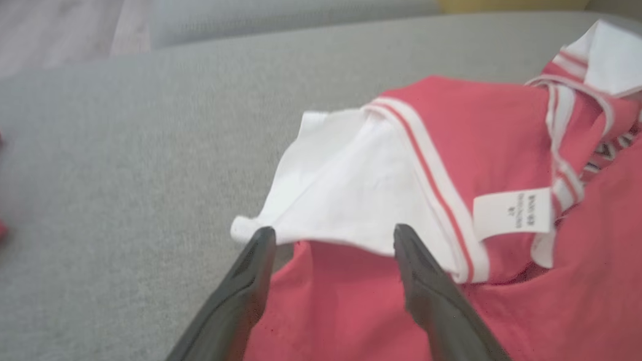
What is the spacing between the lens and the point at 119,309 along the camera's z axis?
146 millimetres

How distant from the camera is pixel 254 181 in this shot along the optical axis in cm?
19.9

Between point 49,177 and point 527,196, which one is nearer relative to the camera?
point 527,196

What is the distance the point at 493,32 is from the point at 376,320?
392 millimetres

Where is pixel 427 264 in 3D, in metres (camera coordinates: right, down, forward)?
(0.030, 0.024, 0.081)

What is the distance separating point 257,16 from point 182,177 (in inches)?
16.57

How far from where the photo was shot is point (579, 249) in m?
0.139

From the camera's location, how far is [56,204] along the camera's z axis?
18.9cm

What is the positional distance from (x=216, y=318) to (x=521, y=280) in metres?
0.139

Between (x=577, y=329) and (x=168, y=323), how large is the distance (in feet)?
0.614

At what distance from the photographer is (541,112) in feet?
0.650

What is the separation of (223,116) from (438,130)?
0.529 feet

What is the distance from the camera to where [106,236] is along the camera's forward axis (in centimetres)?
17.3

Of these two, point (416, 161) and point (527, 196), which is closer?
point (527, 196)

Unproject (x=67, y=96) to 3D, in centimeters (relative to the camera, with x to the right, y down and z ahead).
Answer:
(-22.9, -7.6, 27.9)

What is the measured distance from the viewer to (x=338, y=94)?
0.864 ft

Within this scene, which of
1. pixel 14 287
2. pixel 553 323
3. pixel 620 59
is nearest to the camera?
pixel 553 323

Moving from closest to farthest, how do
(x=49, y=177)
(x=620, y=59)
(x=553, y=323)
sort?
(x=553, y=323)
(x=49, y=177)
(x=620, y=59)

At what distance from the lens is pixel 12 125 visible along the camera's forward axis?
252 millimetres

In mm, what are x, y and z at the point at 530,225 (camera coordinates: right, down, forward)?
(92, 19, 126)

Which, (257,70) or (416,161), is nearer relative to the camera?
(416,161)

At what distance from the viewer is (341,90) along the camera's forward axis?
268mm

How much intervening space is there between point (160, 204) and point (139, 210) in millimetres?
12
